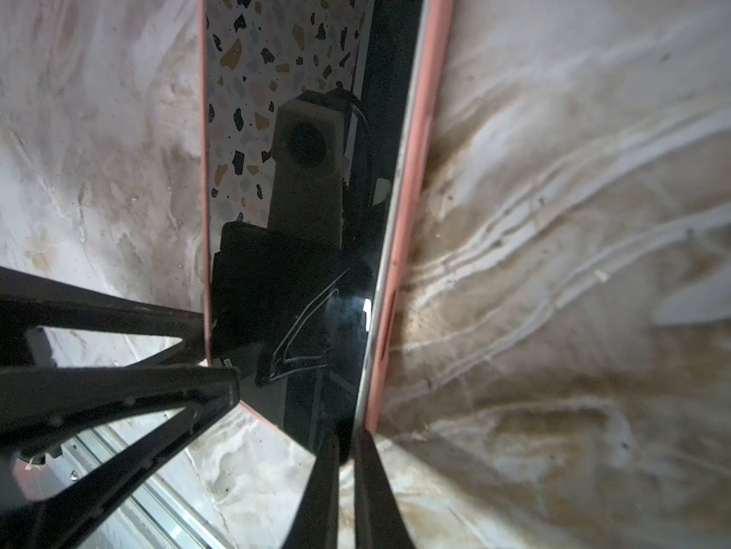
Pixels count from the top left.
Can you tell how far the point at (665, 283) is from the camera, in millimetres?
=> Approximately 65 millimetres.
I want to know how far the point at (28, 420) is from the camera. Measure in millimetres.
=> About 64 millimetres.
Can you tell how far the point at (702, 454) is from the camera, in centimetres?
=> Looks like 6.8 centimetres.
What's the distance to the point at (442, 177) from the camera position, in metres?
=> It's roughly 0.078 metres from the lens.
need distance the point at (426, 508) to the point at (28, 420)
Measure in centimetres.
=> Around 11.1 centimetres, point to point.
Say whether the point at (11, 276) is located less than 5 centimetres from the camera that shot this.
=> No.
